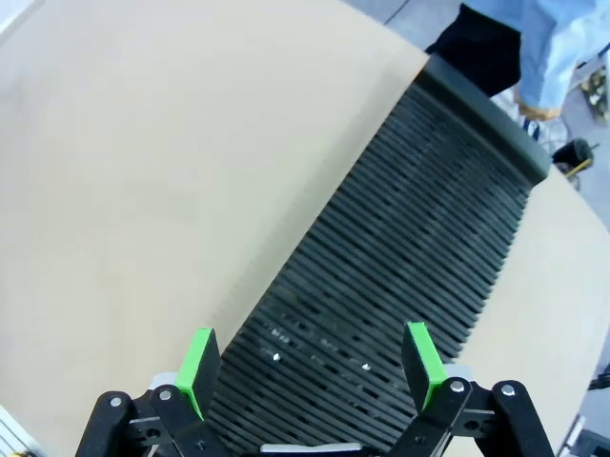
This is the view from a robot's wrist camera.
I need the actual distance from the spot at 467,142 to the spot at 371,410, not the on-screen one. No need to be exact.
27cm

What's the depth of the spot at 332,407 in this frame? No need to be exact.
Somewhere near 25cm.

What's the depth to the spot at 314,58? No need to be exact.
The spot at 314,58 sits about 33cm away.

